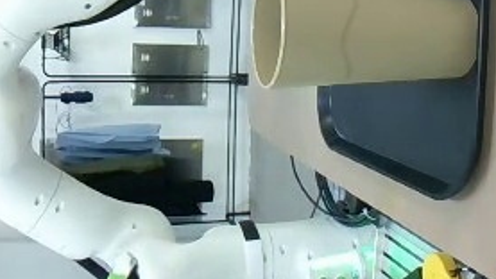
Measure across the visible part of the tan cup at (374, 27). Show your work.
True size ≈ 16.9 cm
Endpoints: (253, 27), (477, 27)
Apparent size = 477 − 253 = 224 px
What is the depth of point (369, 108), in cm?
66.6
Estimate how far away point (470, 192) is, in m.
0.494
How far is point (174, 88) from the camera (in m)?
4.331
